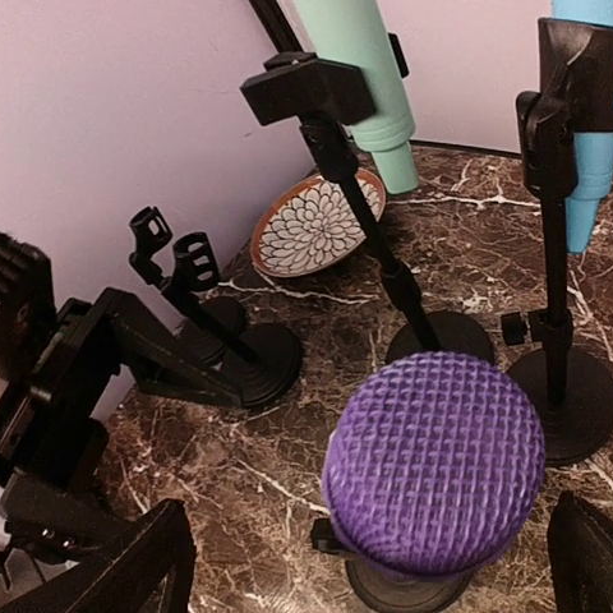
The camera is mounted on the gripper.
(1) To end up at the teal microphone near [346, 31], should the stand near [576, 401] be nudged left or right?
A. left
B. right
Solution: A. left
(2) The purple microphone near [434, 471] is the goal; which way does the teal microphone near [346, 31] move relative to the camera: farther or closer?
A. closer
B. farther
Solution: A. closer
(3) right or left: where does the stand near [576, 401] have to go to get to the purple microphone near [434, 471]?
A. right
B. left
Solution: B. left
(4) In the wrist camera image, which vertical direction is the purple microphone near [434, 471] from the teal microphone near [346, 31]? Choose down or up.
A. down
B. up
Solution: A. down
